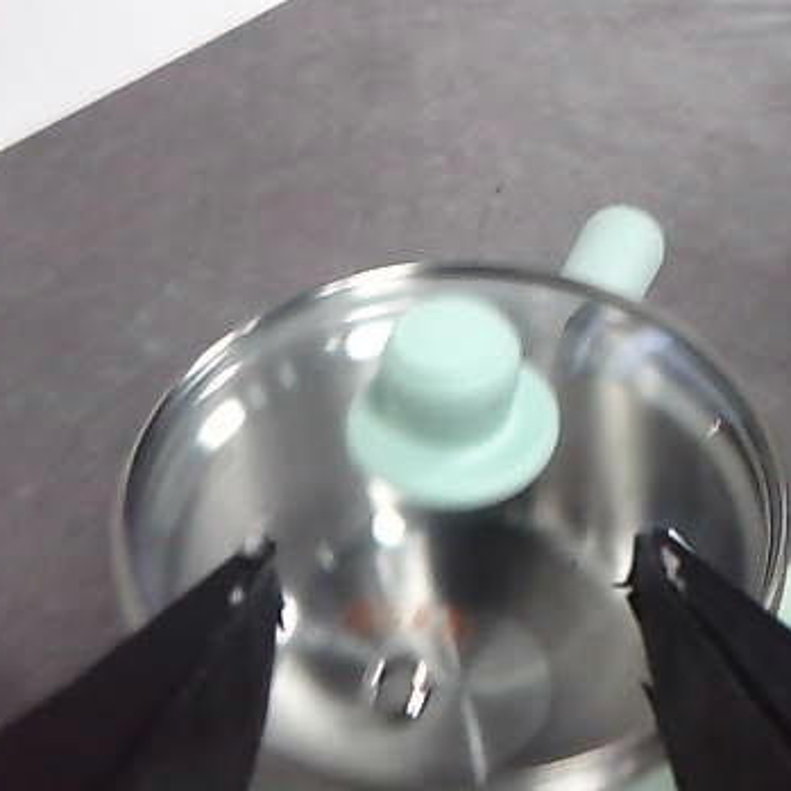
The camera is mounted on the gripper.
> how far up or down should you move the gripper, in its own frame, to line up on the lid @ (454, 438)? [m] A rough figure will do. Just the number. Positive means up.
-0.03
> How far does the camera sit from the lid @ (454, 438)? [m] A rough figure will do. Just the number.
0.22
